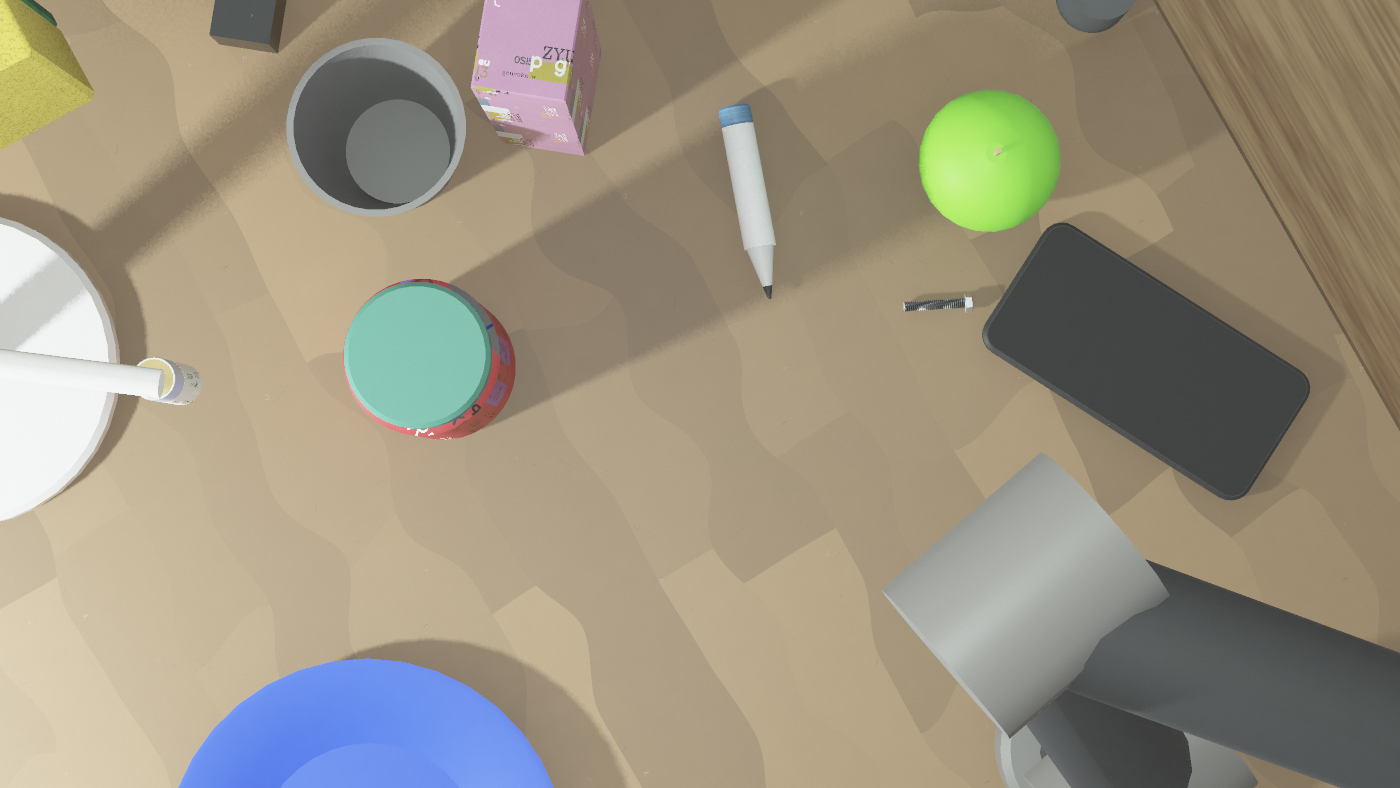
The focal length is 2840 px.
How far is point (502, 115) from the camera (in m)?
1.198
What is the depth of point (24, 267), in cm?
128.8
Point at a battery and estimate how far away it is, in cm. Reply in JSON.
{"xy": [176, 381], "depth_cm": 93.5}
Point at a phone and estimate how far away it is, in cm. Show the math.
Location: (1146, 361)
Opposite edges: (1014, 277), (1277, 445)
Size in pixels = √((1277 - 1014)² + (445 - 277)²) = 312 px
Actual size ≈ 14.2 cm
Distance from the camera = focal length × actual size / size in pixels = 2840 × 14.2 / 312 = 129.3 cm
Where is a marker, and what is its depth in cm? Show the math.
Location: (749, 190)
Opposite edges: (733, 105), (769, 298)
Size in pixels = √((769 - 733)² + (298 - 105)²) = 196 px
Actual size ≈ 8.9 cm
Distance from the camera = focal length × actual size / size in pixels = 2840 × 8.9 / 196 = 129.0 cm
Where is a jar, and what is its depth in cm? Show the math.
Location: (428, 360)
Opposite edges: (378, 422), (478, 302)
Size in pixels = √((478 - 378)² + (422 - 302)²) = 156 px
Actual size ≈ 6.4 cm
Distance from the camera = focal length × actual size / size in pixels = 2840 × 6.4 / 156 = 116.5 cm
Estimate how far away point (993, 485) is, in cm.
129.9
